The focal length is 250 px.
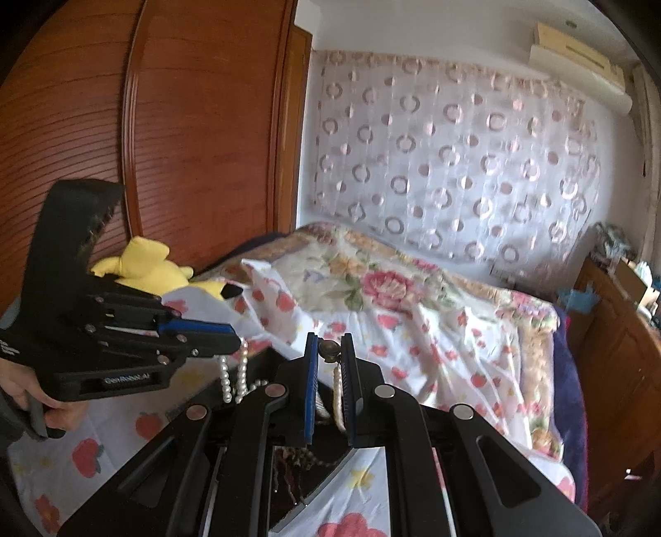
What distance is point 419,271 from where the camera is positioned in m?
1.117

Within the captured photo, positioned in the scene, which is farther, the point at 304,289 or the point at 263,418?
the point at 304,289

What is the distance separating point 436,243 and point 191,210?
5.342 ft

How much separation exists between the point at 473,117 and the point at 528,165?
490 mm

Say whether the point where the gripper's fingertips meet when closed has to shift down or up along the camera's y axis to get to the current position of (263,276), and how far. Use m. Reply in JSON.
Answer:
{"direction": "up", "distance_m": 0.044}

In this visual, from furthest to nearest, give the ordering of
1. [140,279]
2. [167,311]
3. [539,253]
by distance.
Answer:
[539,253]
[140,279]
[167,311]

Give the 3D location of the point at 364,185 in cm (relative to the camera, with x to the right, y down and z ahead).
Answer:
(27.1, -72.9, 189.2)

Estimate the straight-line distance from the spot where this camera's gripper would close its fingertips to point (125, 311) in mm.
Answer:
145

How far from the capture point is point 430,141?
149.6 centimetres

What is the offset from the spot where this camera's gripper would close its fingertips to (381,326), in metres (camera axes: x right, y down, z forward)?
(0.157, 0.111, 0.633)

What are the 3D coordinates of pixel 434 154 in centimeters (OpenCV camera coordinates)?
(73.6, -86.5, 152.2)

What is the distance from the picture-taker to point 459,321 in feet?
2.512

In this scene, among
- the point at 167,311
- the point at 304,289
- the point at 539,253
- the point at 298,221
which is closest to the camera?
the point at 167,311

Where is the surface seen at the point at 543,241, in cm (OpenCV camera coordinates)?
(151.0, -26.3, 130.5)

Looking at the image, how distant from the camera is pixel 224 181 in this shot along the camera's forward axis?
92.9cm

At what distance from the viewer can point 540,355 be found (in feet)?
2.100

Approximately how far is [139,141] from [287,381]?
86.3 centimetres

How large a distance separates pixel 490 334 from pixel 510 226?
44.25 inches

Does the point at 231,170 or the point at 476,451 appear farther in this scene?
the point at 231,170

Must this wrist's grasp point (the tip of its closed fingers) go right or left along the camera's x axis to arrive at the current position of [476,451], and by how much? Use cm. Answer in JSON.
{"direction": "right", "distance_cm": 3.8}

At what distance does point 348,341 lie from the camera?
115mm

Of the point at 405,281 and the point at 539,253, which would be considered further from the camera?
the point at 539,253

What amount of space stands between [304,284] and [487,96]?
1.709 m

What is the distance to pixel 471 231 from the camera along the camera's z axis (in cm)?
161.1

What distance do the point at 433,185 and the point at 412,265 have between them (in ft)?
2.738

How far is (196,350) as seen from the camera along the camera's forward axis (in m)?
0.146

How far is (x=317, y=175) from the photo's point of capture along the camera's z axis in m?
2.050
